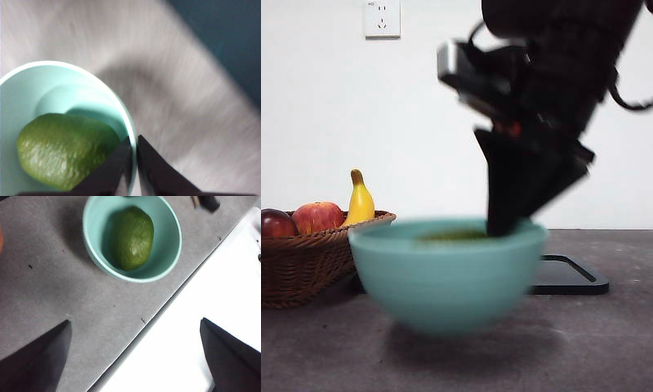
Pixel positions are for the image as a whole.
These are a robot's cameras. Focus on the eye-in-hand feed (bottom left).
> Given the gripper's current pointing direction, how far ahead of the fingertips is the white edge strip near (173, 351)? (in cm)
about 16.0cm
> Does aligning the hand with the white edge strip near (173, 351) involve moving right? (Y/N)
Y
